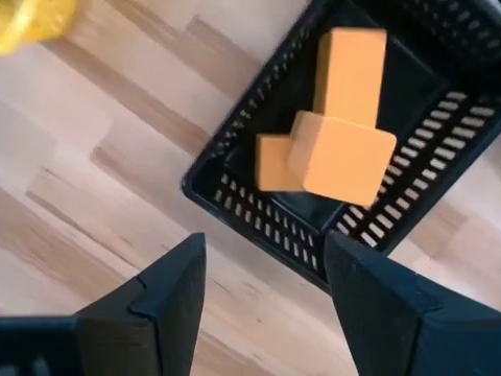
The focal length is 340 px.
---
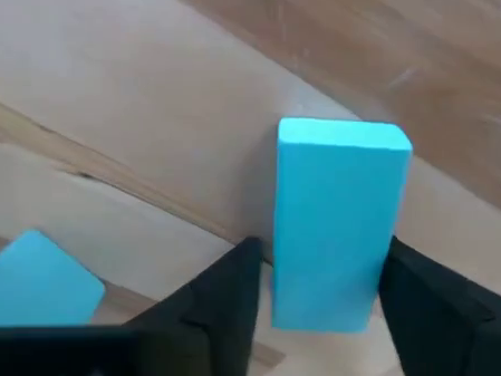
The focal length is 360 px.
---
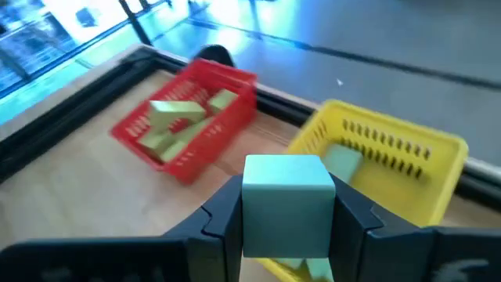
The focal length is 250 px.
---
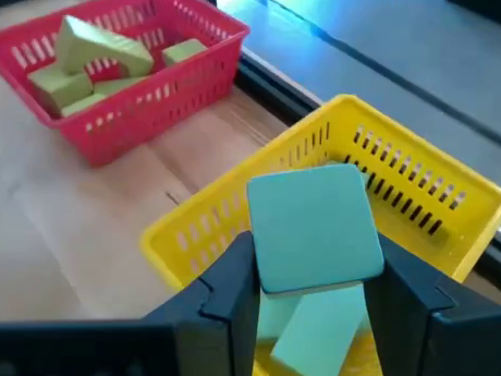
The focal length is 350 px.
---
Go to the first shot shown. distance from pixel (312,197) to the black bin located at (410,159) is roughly 2.5 inches
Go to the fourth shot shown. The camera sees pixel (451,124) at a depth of 61.8 inches.
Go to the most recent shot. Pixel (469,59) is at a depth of 75.0 inches.
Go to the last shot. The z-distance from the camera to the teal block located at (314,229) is 3.2 inches.
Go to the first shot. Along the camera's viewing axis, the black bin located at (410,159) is 8.2 inches out.
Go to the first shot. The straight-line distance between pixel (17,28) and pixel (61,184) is 4.2 inches.
